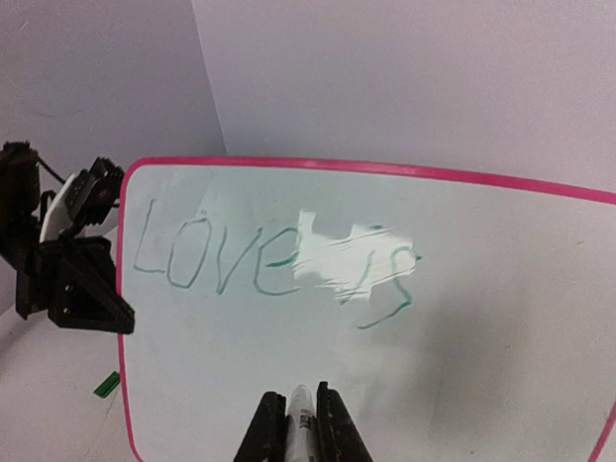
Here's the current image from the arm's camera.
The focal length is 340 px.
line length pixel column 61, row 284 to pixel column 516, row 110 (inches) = 22.0
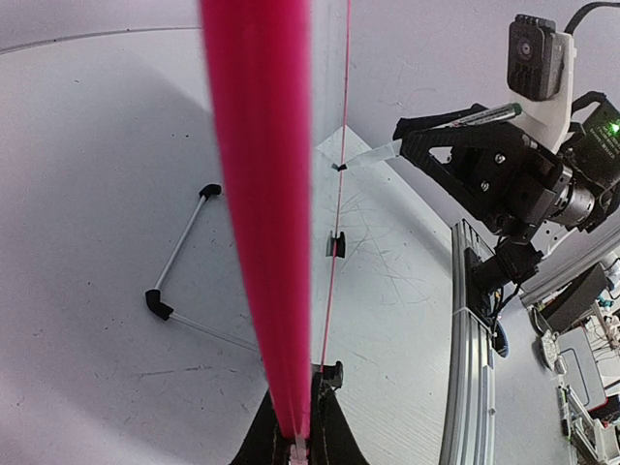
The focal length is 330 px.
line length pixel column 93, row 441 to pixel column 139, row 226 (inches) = 7.0
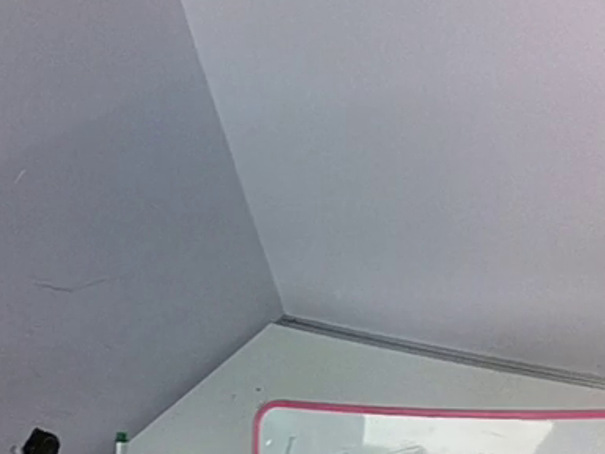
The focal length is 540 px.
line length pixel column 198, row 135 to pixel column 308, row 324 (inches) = 15.7
